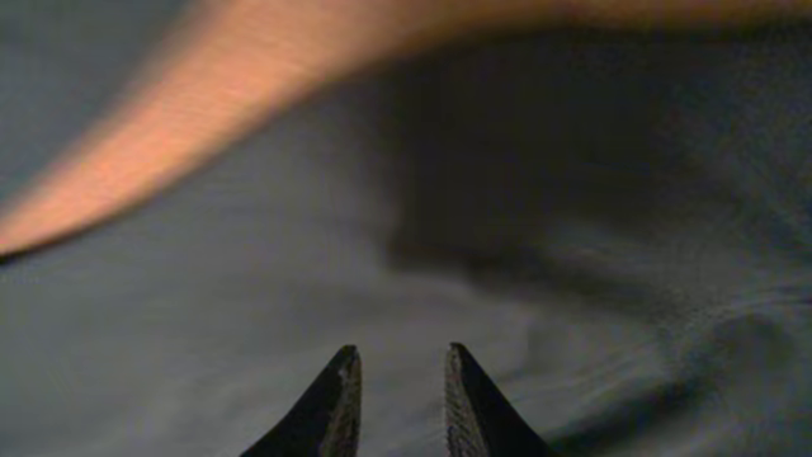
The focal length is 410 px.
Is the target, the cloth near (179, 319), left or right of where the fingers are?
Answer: left
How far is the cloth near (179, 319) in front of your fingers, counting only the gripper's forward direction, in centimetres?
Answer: 5.3 centimetres
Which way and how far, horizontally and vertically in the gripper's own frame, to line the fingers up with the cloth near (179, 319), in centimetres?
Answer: left by 8.4 centimetres, then down by 2.5 centimetres
